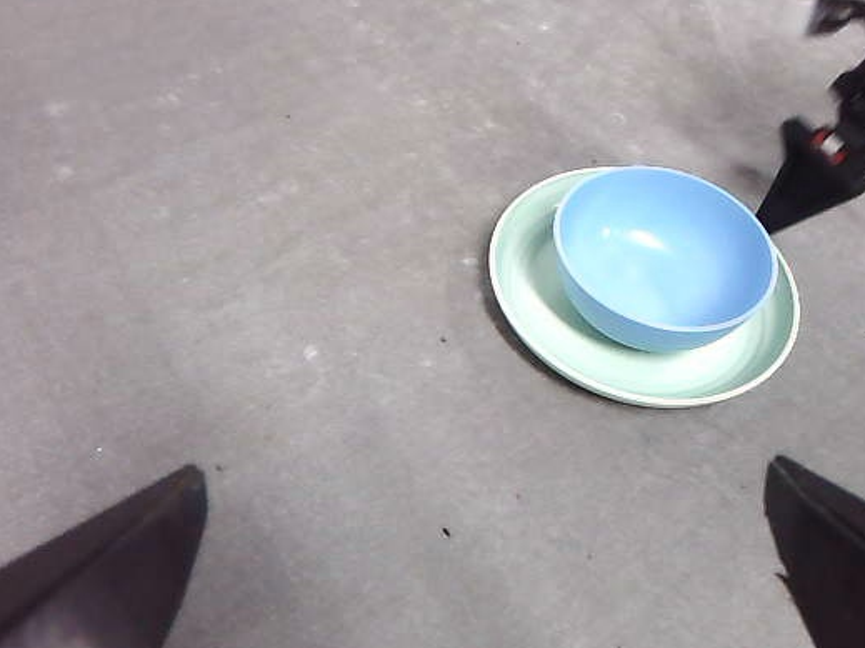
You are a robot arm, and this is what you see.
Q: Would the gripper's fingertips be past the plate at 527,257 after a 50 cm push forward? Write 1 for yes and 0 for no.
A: 1
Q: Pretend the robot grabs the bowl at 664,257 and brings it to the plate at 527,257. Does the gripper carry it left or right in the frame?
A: Left.
